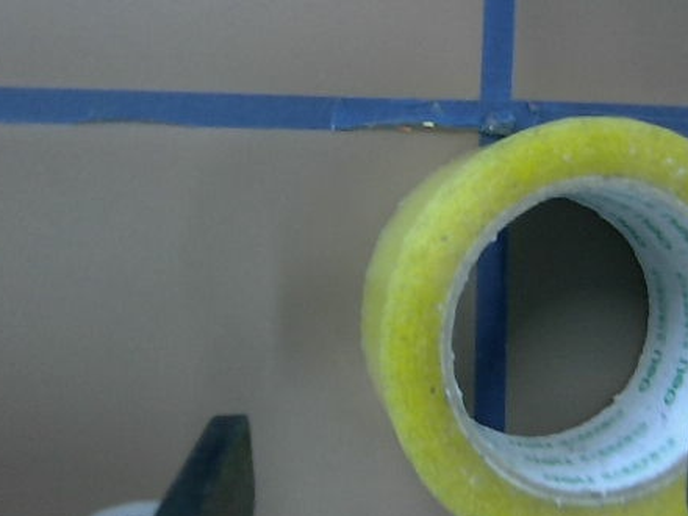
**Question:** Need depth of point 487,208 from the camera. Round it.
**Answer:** I'd say 7 in.

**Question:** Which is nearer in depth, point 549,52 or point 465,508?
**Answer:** Point 465,508.

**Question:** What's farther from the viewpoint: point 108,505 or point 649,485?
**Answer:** Point 108,505, it's more distant.

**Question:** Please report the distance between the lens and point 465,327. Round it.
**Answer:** 9 in, roughly.

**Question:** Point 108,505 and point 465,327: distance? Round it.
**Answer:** Close to 5 in.

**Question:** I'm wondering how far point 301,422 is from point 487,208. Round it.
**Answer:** It's about 4 in.

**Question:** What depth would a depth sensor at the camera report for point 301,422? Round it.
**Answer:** 9 in, roughly.

